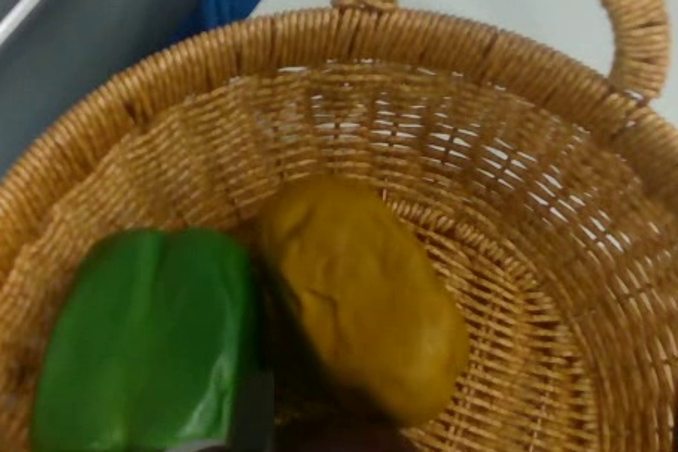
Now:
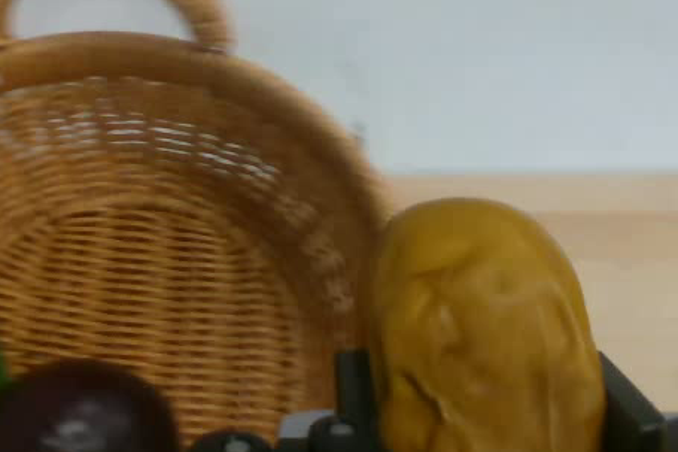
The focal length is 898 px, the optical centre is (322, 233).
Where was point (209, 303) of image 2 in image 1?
[498, 378]
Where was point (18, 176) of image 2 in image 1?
[312, 147]
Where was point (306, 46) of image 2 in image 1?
[670, 100]
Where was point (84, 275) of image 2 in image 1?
hidden
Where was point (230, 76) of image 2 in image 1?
[641, 133]
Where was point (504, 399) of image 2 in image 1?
out of view
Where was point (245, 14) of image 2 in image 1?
[607, 37]
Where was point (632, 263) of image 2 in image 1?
out of view
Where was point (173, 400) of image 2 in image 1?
out of view
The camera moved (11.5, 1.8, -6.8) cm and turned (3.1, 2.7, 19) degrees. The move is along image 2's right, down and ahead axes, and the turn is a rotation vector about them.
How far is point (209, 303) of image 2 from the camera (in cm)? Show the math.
Same point in image 1: (498, 378)
Lens distortion: small
Corrected for the turn = (498, 378) rotated by (-3.1, -2.7, -19) degrees = (502, 367)
Shift in x = 502 - 209 = 293 px
Pixels from centre = 502 - 322 = 180 px
Depth = (focal length * move right - pixels from centre * move ahead) / shift = (898 * 11.5 - 180 * (-6.8)) / 293 = (10327 - (-1224)) / 293 = 11551 / 293 = 39.4 cm
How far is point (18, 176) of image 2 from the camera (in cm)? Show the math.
Same point in image 1: (312, 147)
Lens distortion: small
Corrected for the turn = (312, 147) rotated by (-3.1, -2.7, -19) degrees = (251, 210)
Shift in x = 251 - 18 = 233 px
Pixels from centre = 251 - 322 = -71 px
Depth = (focal length * move right - pixels from centre * move ahead) / shift = (898 * 11.5 - (-71) * (-6.8)) / 233 = (10327 - 482.8) / 233 = 9844.2 / 233 = 42.2 cm
